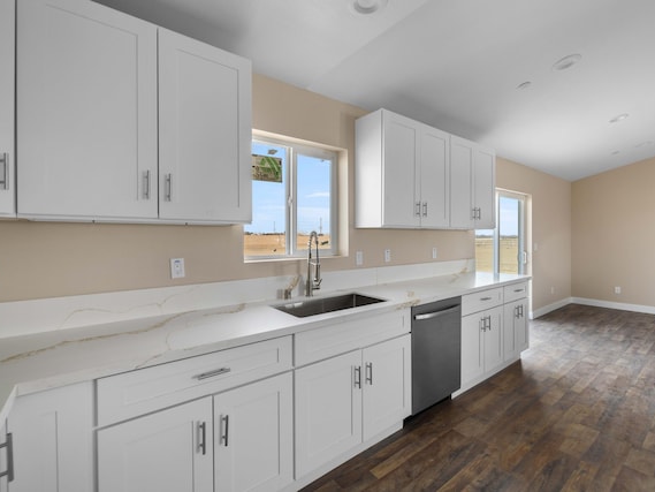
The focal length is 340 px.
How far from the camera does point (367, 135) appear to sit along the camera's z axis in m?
2.75

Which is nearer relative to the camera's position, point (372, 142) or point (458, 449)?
point (458, 449)

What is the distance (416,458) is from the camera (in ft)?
6.77

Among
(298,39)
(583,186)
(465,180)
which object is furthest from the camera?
(583,186)

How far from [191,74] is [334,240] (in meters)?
1.60

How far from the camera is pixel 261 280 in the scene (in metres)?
2.33

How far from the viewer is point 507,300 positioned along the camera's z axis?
10.7 feet

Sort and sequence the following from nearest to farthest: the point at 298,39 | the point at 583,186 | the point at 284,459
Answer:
the point at 284,459 < the point at 298,39 < the point at 583,186

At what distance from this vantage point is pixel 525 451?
6.92 feet

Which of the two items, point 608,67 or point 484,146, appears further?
point 484,146

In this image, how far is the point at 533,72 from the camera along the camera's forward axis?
273cm

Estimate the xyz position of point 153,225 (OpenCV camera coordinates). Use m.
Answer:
(-0.96, -0.12, 1.93)

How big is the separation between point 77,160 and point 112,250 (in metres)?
0.54

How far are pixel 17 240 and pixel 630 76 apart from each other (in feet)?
15.3

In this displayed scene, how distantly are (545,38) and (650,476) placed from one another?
2.84m

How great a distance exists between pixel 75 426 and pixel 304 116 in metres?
2.19

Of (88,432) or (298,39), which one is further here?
(298,39)

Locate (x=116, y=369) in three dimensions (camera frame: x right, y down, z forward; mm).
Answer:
(-748, 439, 1241)

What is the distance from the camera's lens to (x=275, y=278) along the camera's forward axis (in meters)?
2.40

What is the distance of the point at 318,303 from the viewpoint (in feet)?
8.08

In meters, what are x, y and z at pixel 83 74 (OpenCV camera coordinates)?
(-1.01, -0.71, 1.45)

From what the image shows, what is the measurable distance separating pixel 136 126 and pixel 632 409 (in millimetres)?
3866

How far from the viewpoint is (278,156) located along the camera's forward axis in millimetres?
2554
